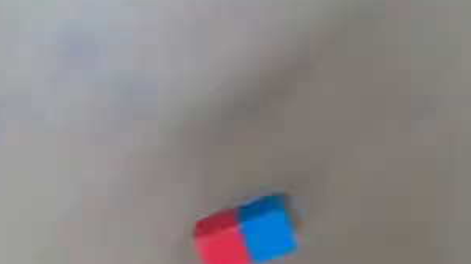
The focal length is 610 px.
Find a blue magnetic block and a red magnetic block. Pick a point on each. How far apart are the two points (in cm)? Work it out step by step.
Blue magnetic block: pixel (267, 226), depth ≈ 45.1 cm
Red magnetic block: pixel (222, 244), depth ≈ 45.4 cm
Gap across the image ≈ 3.6 cm
Depth gap = 45.4 - 45.1 = 0.3 cm
Straight-line distance = √(gap across the image² + depth gap²) = √(3.6² + 0.3²) = 3.6 cm
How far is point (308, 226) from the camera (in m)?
0.49
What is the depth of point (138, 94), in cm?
46.0
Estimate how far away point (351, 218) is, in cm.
49.2
